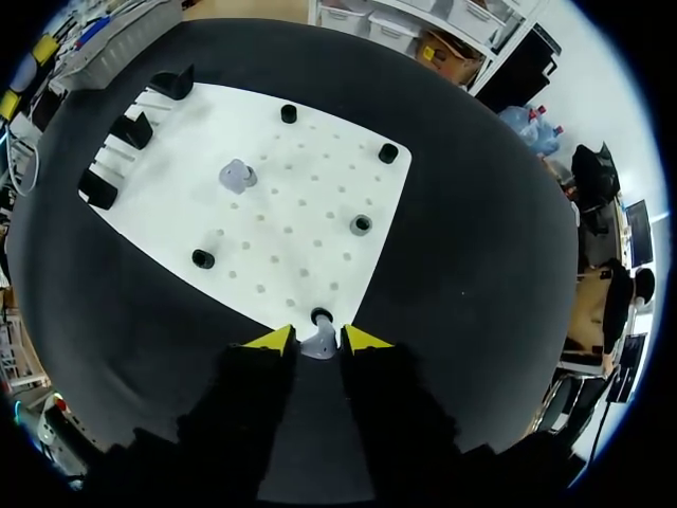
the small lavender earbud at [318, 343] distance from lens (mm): 92
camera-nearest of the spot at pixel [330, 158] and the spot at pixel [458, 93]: spot at pixel [330, 158]
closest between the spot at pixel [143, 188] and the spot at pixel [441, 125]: spot at pixel [143, 188]
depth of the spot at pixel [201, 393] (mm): 118
